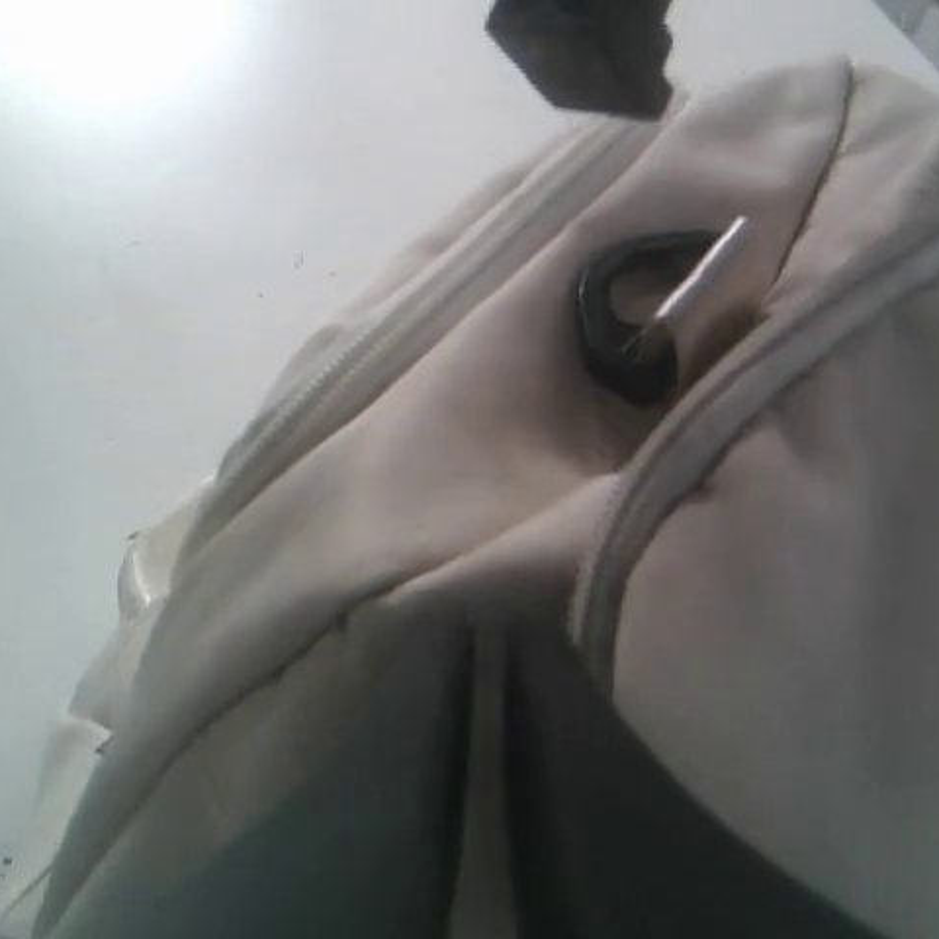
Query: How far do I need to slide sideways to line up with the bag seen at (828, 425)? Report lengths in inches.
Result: right: 2 in
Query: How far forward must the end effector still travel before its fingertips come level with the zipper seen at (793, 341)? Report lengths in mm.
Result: about 33 mm
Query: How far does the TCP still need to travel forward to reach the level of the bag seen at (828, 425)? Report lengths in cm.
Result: about 3 cm
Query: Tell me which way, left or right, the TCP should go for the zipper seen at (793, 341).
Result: right
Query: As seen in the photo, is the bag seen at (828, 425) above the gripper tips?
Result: yes
